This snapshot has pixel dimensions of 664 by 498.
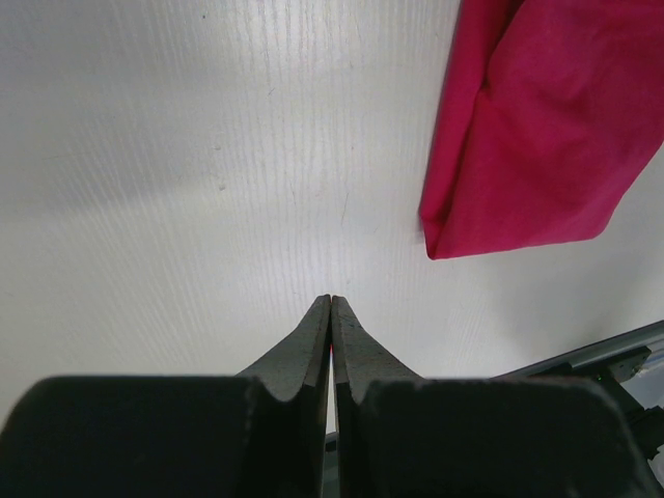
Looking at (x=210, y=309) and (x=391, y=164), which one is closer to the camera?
(x=391, y=164)

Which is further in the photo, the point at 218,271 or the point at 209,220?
the point at 218,271

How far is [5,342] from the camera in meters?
0.238

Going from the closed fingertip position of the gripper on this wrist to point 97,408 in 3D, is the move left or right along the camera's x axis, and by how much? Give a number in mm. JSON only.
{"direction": "left", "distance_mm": 17}

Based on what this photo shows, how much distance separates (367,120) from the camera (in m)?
0.227

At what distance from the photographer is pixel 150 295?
25.0cm

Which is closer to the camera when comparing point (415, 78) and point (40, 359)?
point (415, 78)

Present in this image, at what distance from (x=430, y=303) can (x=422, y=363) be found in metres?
0.087

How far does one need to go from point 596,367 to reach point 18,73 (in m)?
0.647

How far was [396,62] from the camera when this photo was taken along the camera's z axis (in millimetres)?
212

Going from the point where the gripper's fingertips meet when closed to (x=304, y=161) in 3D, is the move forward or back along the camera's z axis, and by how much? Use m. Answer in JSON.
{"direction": "forward", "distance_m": 0.080}

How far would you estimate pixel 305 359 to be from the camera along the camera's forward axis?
8.7 centimetres

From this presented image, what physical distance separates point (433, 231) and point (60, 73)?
22.1 centimetres

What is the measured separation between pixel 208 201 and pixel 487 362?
353mm

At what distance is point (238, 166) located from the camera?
0.219m

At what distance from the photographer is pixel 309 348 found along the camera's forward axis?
0.093m

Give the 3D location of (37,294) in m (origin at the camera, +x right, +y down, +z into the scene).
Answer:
(-0.167, 0.022, 0.226)

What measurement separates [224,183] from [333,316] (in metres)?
0.132

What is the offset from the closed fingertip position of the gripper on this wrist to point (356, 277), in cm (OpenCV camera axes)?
(1.7, -0.1, 15.0)

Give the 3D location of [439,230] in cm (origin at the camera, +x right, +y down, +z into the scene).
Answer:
(7.1, -1.7, 27.7)

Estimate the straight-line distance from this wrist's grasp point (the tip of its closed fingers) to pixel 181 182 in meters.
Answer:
0.116

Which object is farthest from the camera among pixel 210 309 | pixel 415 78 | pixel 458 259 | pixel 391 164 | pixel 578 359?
pixel 578 359

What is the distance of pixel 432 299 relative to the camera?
344mm

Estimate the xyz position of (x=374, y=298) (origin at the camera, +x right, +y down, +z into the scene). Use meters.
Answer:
(0.030, 0.033, 0.319)

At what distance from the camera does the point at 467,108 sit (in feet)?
0.769

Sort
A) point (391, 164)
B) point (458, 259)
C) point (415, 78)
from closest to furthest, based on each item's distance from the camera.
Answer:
point (415, 78), point (391, 164), point (458, 259)

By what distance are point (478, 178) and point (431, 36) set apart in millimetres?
87
